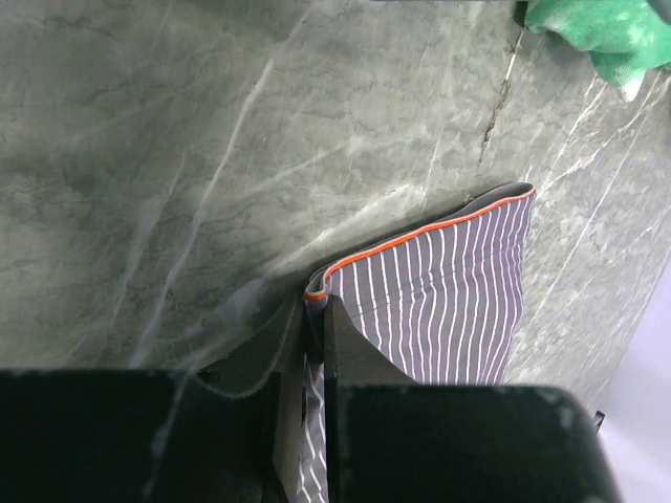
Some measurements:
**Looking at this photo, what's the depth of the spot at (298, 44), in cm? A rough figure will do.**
approximately 12 cm

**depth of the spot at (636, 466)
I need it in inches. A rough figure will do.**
approximately 27 in

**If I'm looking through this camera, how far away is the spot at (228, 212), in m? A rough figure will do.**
approximately 0.12 m

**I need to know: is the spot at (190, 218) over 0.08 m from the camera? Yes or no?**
yes

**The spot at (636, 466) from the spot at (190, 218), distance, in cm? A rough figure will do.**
approximately 87 cm

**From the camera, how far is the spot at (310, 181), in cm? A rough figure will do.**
approximately 14 cm

